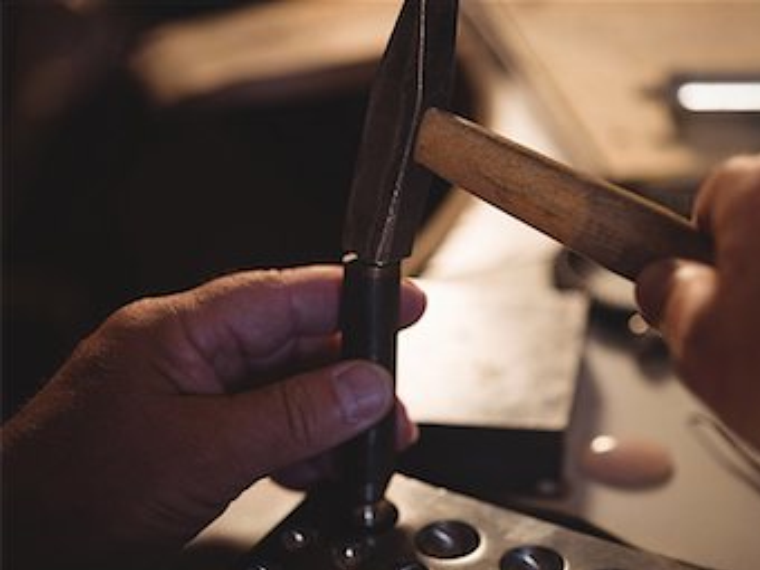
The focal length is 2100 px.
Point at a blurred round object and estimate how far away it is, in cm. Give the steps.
Location: (627, 461)
Endpoints: (582, 459), (671, 466)
Span in pixels = sqrt((671 - 582)^2 + (466 - 459)^2) = 89 px
Physical span ≈ 3.4 cm
Depth = focal length * physical span / span in pixels = 2100 * 3.4 / 89 = 80.2 cm
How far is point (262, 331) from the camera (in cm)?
71.1
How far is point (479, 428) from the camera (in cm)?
74.1
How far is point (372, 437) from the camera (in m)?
0.682
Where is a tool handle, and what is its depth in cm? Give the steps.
Location: (557, 197)
Endpoints: (419, 135), (711, 262)
Span in pixels = sqrt((711 - 419)^2 + (262 - 135)^2) = 318 px
Physical span ≈ 9.3 cm
Depth = focal length * physical span / span in pixels = 2100 * 9.3 / 318 = 61.4 cm
